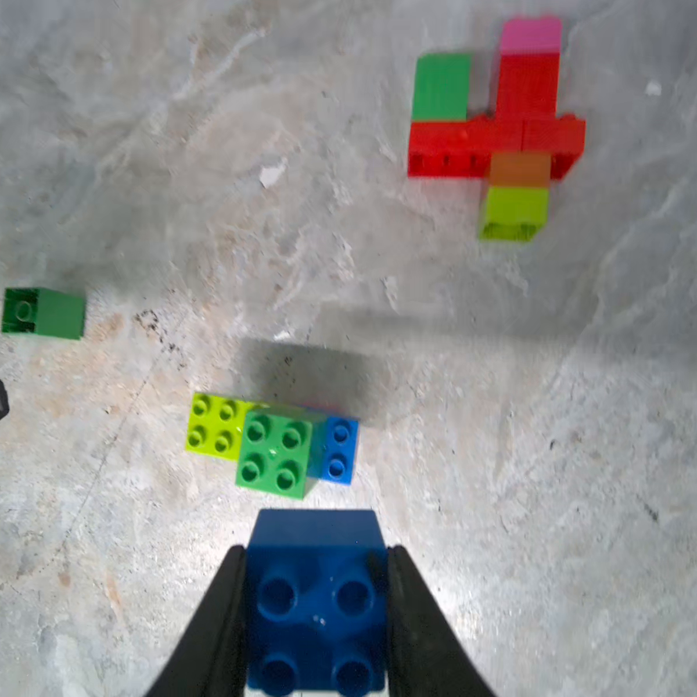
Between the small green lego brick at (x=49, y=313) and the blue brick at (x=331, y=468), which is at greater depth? The small green lego brick
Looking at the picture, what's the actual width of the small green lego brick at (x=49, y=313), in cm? 3.1 cm
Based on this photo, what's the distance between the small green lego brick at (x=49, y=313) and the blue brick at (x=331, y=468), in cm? 22.6 cm
